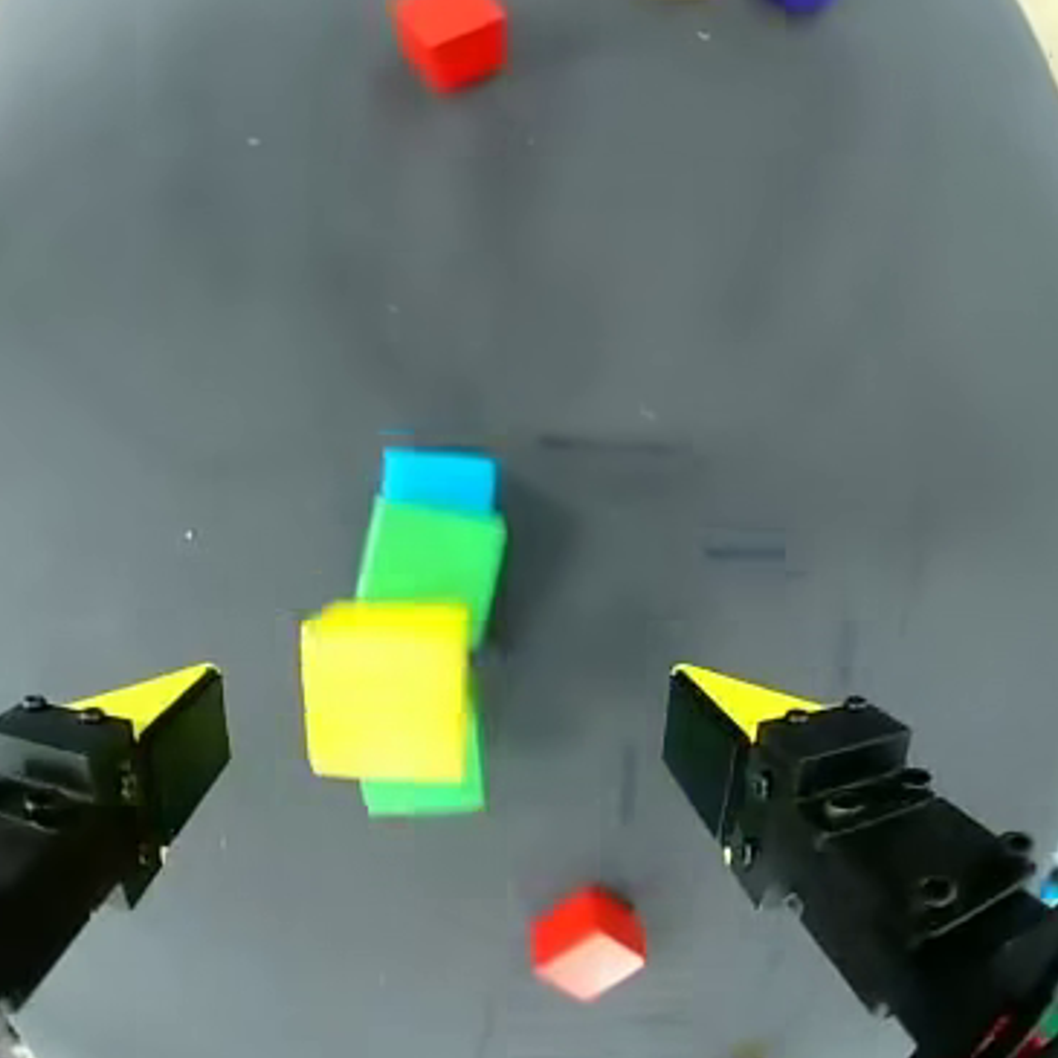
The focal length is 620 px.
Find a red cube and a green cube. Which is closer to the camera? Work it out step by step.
Red cube: pixel (453, 24), depth ≈ 17.1 cm
Green cube: pixel (427, 555), depth ≈ 13.7 cm
Compare the depths: 13.7 < 17.1
Closer: green cube
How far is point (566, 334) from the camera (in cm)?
19.5
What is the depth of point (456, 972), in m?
0.191
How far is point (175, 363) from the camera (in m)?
0.202
